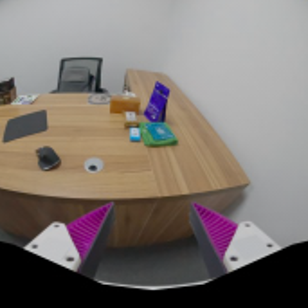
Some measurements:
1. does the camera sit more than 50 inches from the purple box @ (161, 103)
no
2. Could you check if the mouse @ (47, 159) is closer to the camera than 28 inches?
yes
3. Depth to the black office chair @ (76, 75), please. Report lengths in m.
Around 1.128 metres.
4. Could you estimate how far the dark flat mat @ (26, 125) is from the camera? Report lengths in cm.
56.3 centimetres.
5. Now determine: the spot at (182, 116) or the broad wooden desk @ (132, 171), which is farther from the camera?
the spot at (182, 116)
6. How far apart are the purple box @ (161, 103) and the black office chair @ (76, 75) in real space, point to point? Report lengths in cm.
92.5 centimetres
